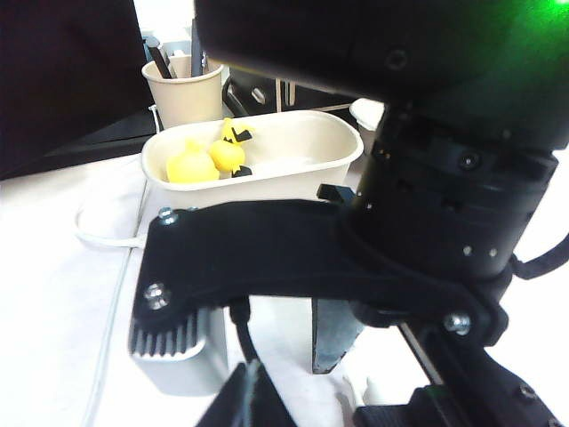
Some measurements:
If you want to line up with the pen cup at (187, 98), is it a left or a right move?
left

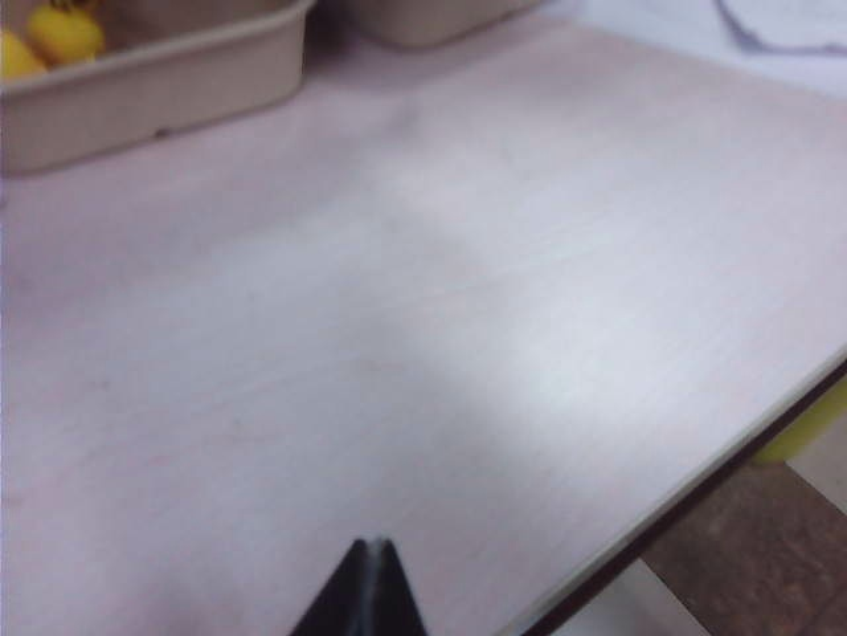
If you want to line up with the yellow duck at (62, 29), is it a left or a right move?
left

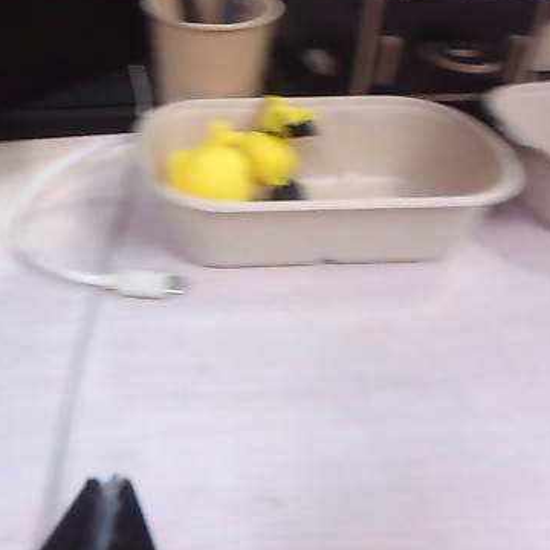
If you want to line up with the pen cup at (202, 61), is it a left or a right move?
right

